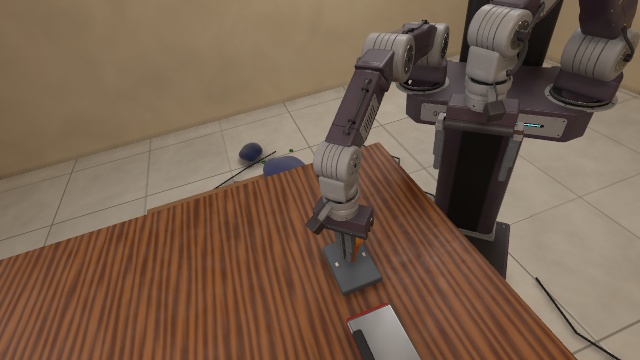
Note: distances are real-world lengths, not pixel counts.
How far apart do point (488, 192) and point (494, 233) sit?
261mm

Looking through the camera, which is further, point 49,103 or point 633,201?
point 49,103

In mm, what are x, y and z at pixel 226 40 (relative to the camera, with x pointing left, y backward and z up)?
(736, -2638, 1098)

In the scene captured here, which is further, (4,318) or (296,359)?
(4,318)

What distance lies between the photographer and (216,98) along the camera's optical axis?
113.59 inches

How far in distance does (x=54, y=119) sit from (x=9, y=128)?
30.2cm

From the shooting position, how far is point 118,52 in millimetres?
2444

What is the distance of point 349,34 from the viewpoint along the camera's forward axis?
115.83 inches

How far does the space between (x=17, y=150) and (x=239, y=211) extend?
8.742ft

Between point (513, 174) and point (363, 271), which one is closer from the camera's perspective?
point (363, 271)

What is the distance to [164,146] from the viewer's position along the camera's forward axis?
2.781 m

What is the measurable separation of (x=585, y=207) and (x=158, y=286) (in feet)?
6.791

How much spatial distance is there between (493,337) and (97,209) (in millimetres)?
2454

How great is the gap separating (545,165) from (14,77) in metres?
3.580

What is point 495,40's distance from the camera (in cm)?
47.6

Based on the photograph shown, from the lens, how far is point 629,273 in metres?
1.497

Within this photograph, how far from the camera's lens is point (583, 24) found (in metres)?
0.688

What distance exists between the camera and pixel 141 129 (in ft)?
9.280

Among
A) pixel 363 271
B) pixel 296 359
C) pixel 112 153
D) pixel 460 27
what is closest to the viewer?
pixel 296 359

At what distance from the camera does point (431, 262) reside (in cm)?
80.0

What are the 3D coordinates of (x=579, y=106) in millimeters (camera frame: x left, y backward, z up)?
(-598, -773, 169)

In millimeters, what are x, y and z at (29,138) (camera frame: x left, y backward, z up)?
(2239, -2584, 320)

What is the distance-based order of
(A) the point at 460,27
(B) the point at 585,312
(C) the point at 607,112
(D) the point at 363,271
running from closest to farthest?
(D) the point at 363,271 → (B) the point at 585,312 → (C) the point at 607,112 → (A) the point at 460,27
